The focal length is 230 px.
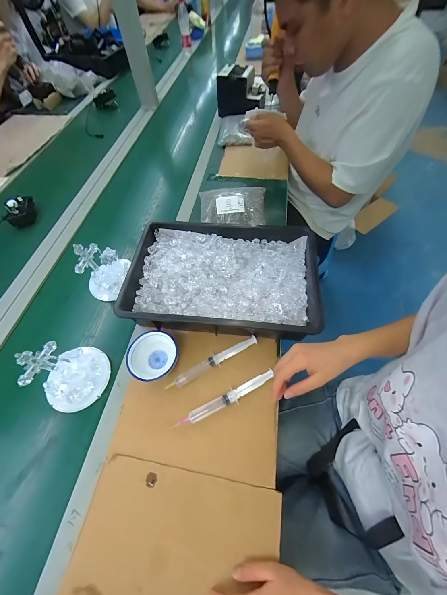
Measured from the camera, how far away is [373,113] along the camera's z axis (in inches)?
20.06

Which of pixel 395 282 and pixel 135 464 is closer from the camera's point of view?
pixel 135 464

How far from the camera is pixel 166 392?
457 mm

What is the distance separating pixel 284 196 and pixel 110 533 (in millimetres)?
917

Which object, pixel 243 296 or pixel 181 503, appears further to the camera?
pixel 243 296

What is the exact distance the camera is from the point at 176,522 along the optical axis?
36.6cm

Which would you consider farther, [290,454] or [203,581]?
[290,454]

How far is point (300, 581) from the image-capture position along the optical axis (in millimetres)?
312

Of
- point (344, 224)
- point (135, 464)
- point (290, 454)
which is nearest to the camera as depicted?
point (135, 464)

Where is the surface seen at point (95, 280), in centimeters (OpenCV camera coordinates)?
(-32.7, -4.5, 57.7)

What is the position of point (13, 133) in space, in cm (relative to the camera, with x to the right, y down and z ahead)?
(-96.8, -75.5, 104.1)

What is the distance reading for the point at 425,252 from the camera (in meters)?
1.45

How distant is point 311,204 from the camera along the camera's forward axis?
834 mm

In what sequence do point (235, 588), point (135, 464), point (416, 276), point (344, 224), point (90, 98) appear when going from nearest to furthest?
point (235, 588) < point (135, 464) < point (344, 224) < point (90, 98) < point (416, 276)

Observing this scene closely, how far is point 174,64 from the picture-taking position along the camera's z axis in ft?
6.50

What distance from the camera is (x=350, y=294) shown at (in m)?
1.37

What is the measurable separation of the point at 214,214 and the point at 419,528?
674 mm

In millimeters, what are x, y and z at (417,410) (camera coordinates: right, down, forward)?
(208, 122, 243)

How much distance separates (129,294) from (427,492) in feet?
1.73

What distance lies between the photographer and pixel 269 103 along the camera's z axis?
111.4 cm

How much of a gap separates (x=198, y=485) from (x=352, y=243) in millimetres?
1433

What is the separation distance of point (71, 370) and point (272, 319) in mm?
442

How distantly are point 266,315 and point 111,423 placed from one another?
375 mm
